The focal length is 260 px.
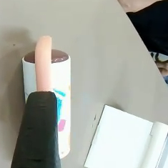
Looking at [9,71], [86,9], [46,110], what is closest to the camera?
[46,110]

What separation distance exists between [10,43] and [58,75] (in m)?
0.05

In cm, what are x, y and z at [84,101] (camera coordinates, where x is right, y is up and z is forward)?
(0.1, -2.3, 35.2)

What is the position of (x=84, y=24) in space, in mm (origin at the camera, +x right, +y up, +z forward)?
(2, 74, 317)

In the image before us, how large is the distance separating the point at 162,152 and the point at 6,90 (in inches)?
30.65

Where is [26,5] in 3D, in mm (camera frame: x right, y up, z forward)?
(-51, 75, 233)

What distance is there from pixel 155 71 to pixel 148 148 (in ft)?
0.80

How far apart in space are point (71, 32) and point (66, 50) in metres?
0.02

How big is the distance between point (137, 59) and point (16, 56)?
0.30m

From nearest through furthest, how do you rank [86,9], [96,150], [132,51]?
[86,9], [96,150], [132,51]

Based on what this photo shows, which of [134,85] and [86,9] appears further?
[134,85]

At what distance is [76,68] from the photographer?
1.053ft

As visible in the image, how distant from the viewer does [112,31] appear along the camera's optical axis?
0.38 metres

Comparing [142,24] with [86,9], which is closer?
[86,9]

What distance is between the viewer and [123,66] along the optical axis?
436 millimetres

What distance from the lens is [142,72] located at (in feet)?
1.71

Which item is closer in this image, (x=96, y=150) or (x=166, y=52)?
(x=96, y=150)

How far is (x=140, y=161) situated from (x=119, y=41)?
7.60 inches

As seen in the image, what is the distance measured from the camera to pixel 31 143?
0.368ft

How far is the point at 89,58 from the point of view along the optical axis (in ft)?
1.12

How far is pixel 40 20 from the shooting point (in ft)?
0.82

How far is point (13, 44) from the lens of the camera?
0.23 meters

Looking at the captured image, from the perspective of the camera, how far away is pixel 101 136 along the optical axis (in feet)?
1.31
